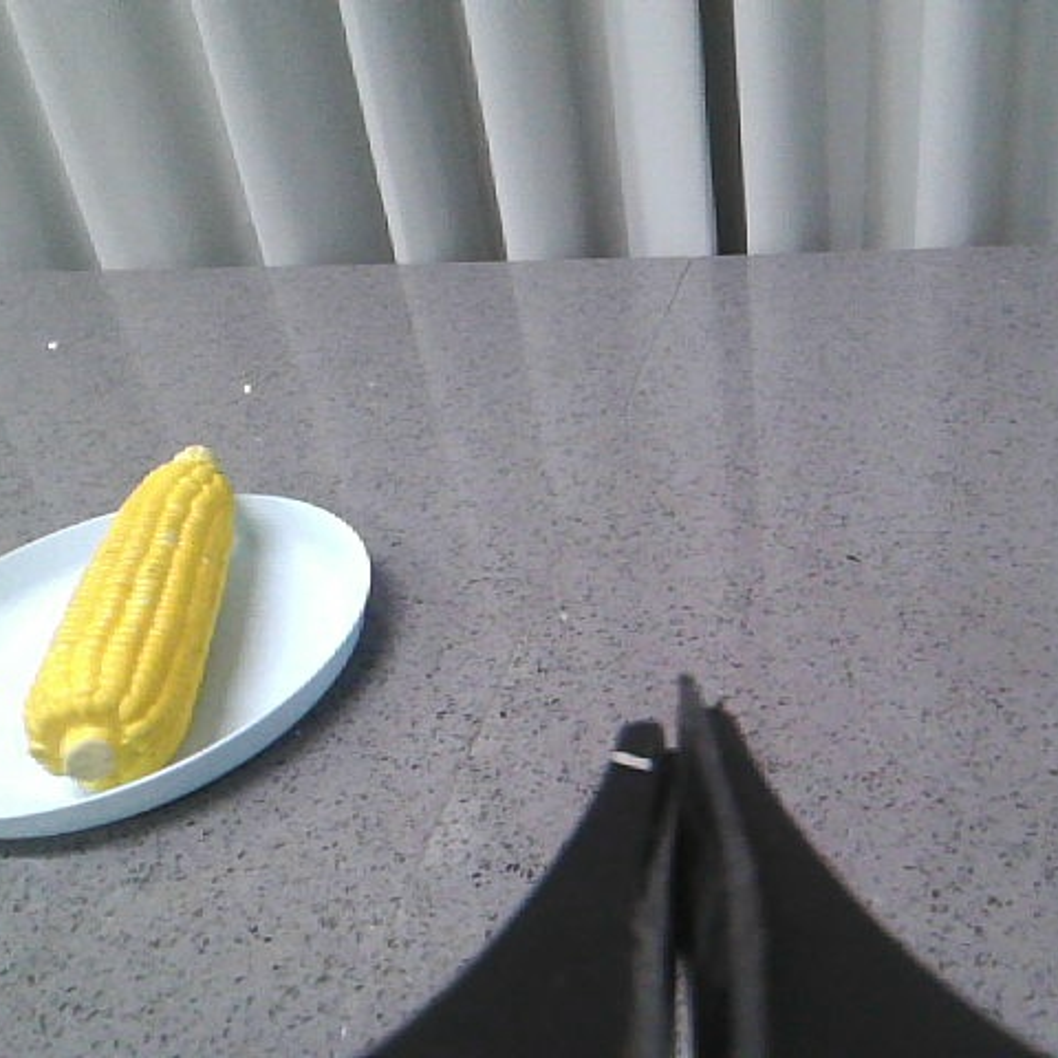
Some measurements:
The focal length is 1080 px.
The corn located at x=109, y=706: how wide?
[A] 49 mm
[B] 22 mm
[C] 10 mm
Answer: A
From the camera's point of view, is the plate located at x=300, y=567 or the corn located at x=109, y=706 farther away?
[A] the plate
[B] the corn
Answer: A
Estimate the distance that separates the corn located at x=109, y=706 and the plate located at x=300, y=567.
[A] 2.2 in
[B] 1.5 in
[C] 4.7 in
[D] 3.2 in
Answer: C
